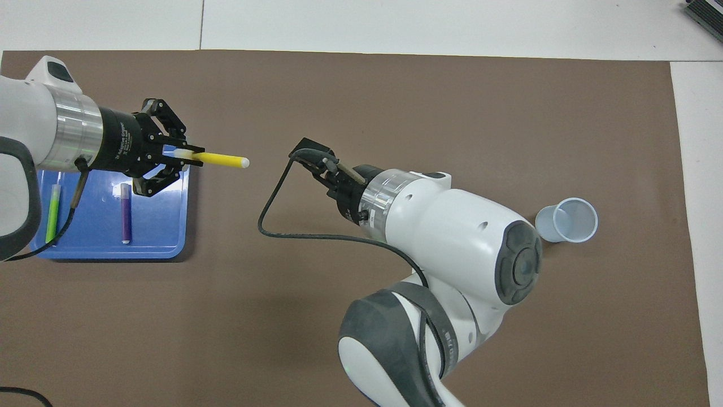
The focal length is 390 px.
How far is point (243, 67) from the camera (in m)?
0.925
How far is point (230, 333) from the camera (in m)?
0.839
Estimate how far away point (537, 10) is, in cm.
95.8
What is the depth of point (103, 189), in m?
0.878
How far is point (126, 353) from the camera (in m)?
0.822
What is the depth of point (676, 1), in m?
0.969
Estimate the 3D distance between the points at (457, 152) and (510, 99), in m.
0.188
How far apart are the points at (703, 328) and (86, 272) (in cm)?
136.3
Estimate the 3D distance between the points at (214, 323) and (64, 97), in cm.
57.7
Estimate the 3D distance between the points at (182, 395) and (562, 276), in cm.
85.6
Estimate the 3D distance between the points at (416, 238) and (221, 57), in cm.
77.8
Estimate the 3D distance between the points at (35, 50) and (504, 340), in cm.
128.9
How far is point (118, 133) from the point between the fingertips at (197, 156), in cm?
16.6
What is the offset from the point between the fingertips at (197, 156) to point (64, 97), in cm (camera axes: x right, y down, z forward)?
-4.5, -3.4, -21.5
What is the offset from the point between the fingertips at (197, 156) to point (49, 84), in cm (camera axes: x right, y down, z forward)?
-6.7, -5.0, -20.7
